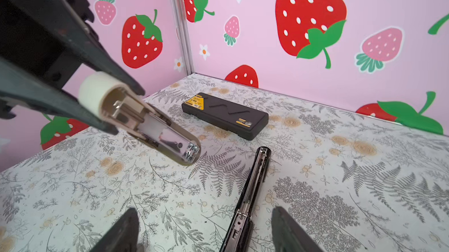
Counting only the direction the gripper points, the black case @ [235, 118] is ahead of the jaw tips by 0.363 meters.
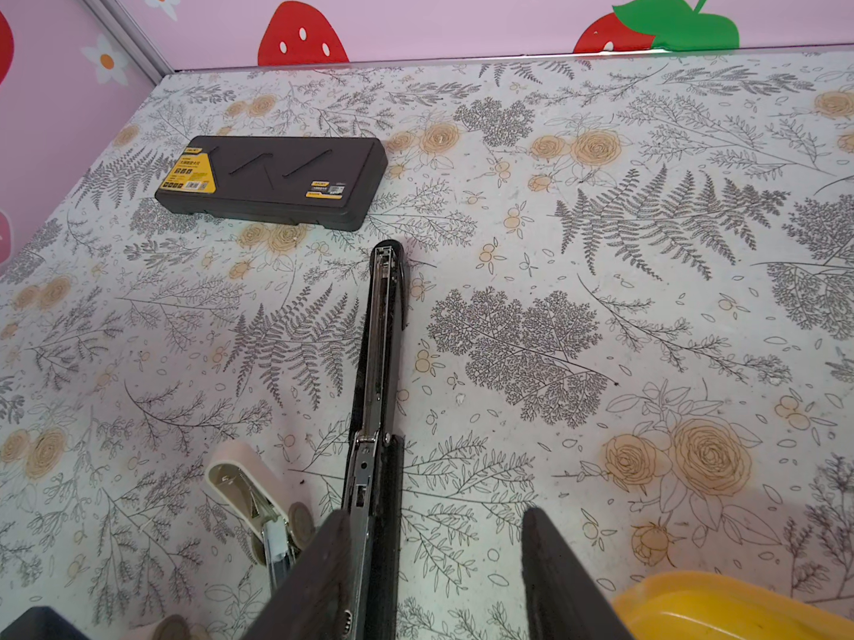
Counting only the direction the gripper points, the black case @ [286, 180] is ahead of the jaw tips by 0.334 meters.
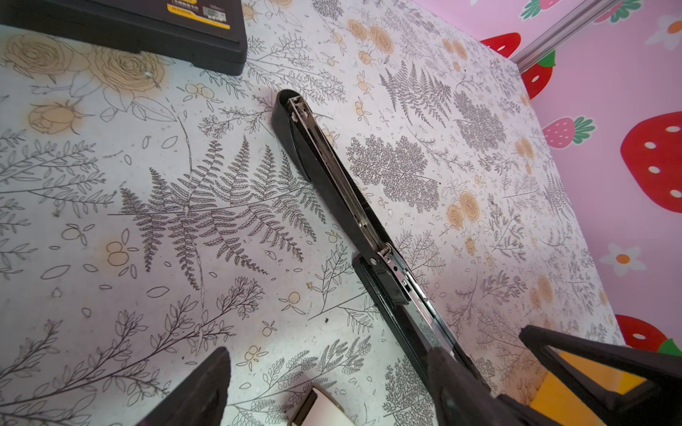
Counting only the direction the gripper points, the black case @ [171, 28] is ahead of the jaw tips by 0.137 meters.
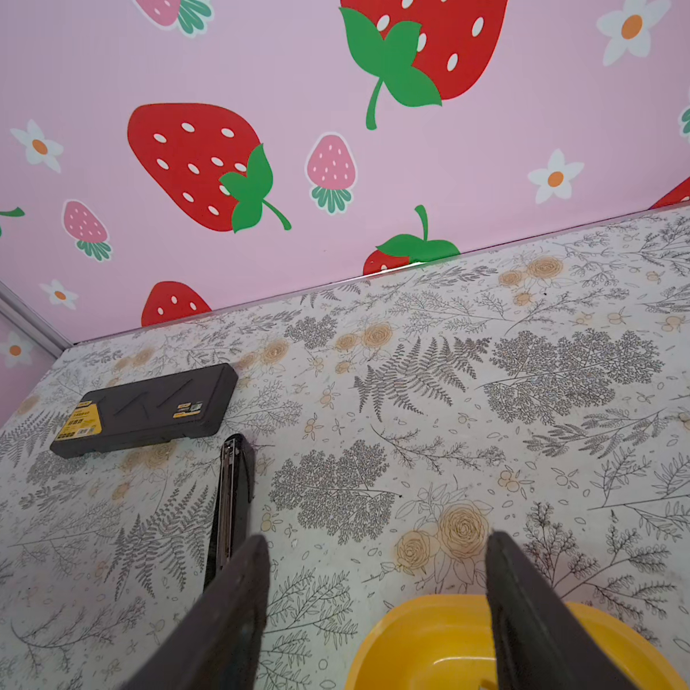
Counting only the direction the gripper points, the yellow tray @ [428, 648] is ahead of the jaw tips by 0.069 meters.
